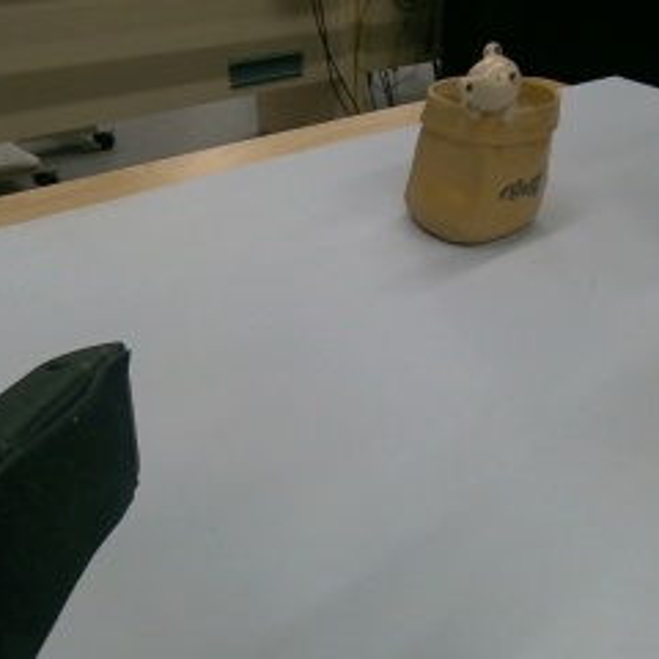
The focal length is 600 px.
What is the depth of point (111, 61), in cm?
132.0
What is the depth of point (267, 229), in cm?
36.5
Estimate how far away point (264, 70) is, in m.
1.53
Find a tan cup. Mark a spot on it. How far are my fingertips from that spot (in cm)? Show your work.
Where the fingertips would meet: at (400, 369), depth ≈ 11.4 cm
Tan cup: at (476, 185), depth ≈ 32.7 cm
Forward = object depth - fingertip depth = 32.7 - 11.4 = 21.3 cm
Right of the fingertips ≈ 6.0 cm
Down from the fingertips ≈ -8.7 cm
Straight-line distance = sqrt(forward^2 + right^2 + down^2) = sqrt(21.3^2 + 6.0^2 + (-8.7)^2) = 23.8 cm
